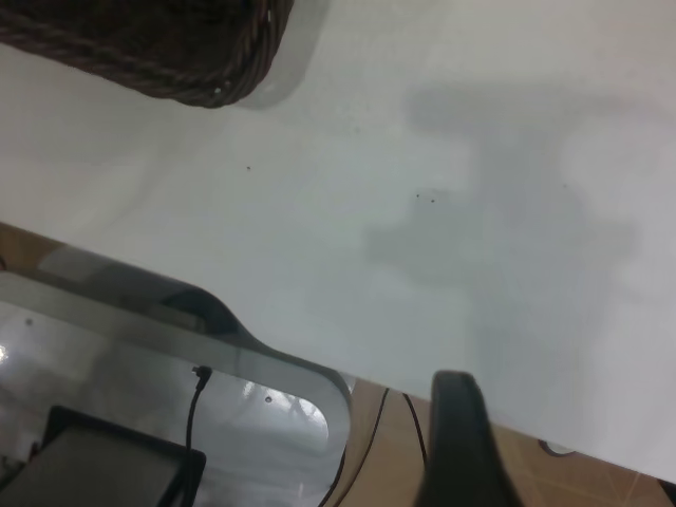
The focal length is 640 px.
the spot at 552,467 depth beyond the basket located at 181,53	39.7 in.
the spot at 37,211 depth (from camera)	16.5 in.
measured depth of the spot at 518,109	14.9 in.
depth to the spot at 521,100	14.9 in.
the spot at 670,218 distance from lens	15.1 in.
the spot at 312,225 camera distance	15.9 in.
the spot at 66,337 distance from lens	30.2 in.
